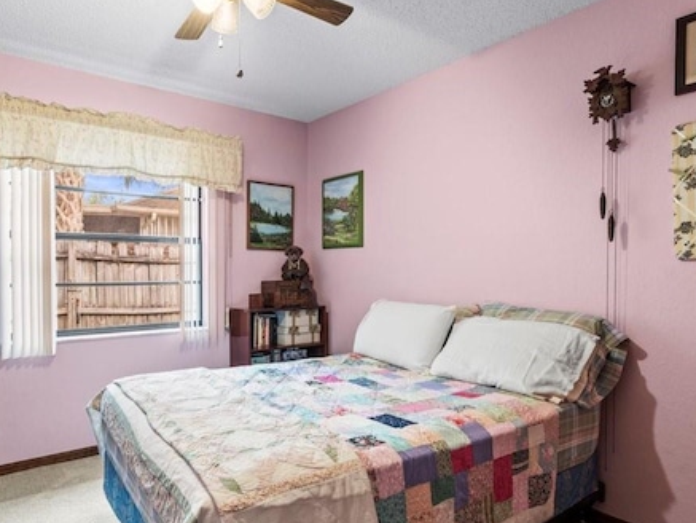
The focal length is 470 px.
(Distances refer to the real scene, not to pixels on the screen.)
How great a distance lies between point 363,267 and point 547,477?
6.57 ft

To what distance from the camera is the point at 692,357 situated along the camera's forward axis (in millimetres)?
2228

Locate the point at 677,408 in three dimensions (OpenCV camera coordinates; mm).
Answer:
(1433, 655, 2260)

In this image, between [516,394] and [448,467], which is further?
[516,394]

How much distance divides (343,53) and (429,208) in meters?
1.13

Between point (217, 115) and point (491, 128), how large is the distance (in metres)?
2.01

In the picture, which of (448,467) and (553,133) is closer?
(448,467)

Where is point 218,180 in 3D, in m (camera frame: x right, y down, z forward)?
(-1.00, -0.62, 3.51)

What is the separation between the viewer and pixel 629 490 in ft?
7.78

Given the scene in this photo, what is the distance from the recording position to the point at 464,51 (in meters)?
3.00

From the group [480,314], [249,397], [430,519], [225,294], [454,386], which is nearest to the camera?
[430,519]

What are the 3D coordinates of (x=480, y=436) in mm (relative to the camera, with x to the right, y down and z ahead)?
(475, 644, 1784)

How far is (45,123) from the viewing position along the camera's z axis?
2.74m

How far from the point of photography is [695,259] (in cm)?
222

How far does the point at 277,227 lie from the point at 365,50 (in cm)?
160

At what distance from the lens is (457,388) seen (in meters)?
2.35

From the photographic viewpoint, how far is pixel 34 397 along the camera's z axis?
271 cm

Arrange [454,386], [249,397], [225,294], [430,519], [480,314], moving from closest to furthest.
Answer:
[430,519] → [249,397] → [454,386] → [480,314] → [225,294]

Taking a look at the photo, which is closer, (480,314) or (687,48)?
(687,48)

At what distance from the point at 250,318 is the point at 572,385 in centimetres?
220

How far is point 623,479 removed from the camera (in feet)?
7.85

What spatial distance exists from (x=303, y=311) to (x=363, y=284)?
21.7 inches

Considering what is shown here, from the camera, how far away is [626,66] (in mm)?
2438
